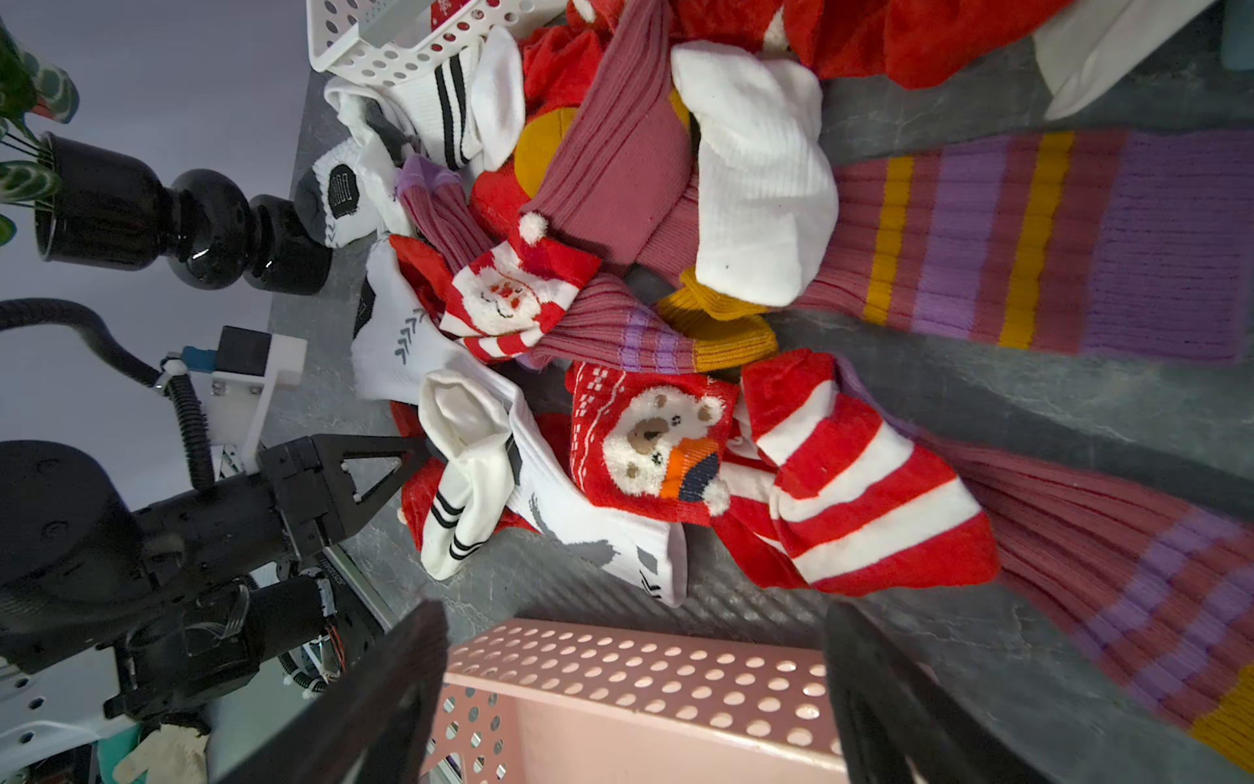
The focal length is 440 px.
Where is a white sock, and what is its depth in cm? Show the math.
Location: (768, 186)
Opposite edges: (744, 50), (775, 306)
Span in the image = √((775 − 744)² + (306 − 50)²) = 258 px
Physical span ≈ 11.0 cm
Distance = focal length × physical span ÷ span in the image = 440 × 11.0 ÷ 258 = 18.8 cm
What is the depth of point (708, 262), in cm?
20.2
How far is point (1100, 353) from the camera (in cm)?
16.7
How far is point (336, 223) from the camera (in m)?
0.438
